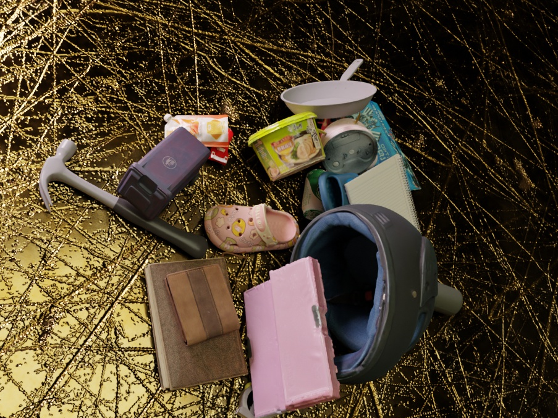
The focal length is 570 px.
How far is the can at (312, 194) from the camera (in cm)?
115.5
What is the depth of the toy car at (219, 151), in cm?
111.5
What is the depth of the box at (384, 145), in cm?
128.0
